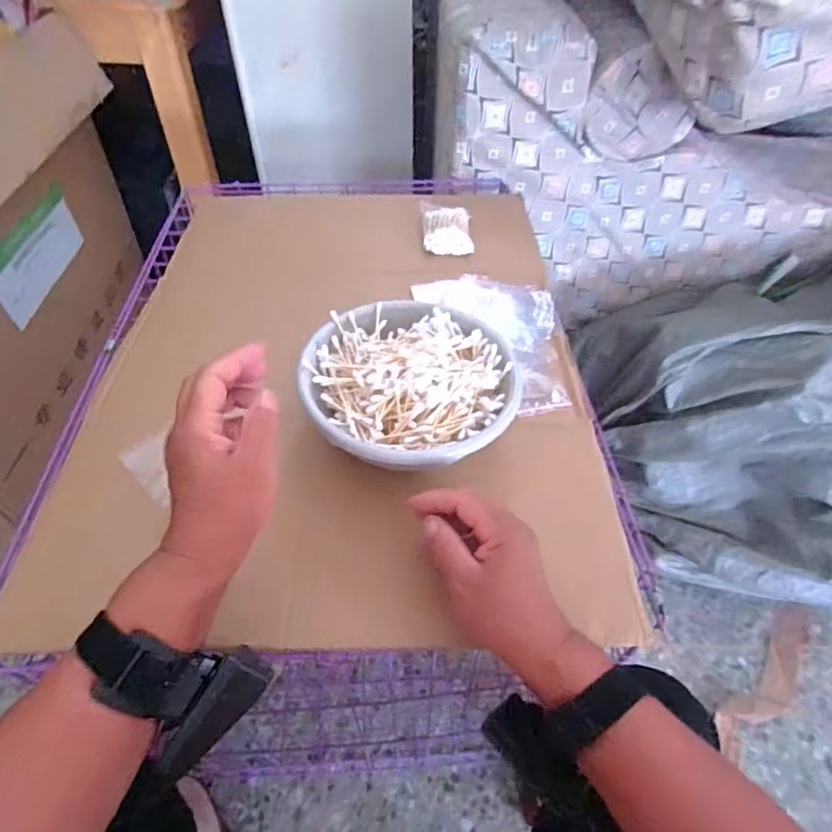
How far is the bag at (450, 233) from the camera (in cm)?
71.3
